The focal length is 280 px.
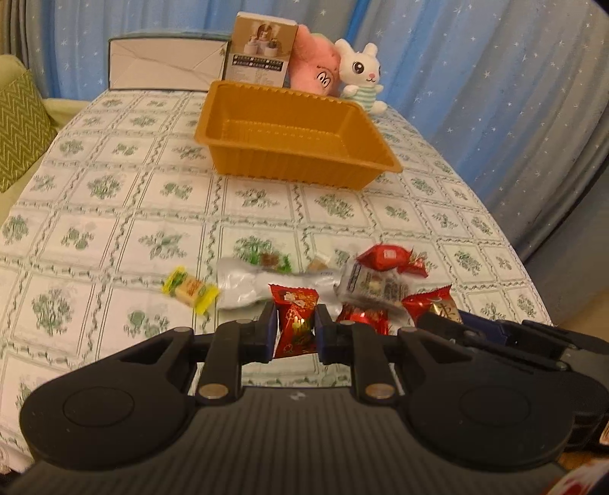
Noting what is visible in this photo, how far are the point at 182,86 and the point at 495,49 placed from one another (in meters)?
0.96

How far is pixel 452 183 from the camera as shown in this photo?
528 mm

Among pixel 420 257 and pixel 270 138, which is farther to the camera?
pixel 270 138

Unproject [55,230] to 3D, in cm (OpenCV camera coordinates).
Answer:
(-27.0, -1.2, 23.2)

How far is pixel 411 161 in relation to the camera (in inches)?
21.02

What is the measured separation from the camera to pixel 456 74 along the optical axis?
0.73 m

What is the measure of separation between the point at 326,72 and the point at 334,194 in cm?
37.3

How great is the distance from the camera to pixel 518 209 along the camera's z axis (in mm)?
982

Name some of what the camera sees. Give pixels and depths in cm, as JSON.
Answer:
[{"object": "plush toys", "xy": [360, 74], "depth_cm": 55.3}, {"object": "desk", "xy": [114, 213], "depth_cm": 27.3}, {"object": "red floral candy", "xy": [295, 318], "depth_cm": 14.0}, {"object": "orange tray", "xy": [293, 160], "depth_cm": 34.1}]

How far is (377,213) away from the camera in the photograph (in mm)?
386

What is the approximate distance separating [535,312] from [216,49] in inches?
30.26

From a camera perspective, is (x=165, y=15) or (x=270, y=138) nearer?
(x=270, y=138)

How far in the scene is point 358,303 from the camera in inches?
10.42

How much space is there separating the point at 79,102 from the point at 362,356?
1.24 meters

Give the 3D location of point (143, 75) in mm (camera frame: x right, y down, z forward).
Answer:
(-333, -359, 474)

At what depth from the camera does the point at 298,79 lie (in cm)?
57.0

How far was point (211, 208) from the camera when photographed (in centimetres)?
31.6

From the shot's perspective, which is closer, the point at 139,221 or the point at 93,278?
the point at 93,278
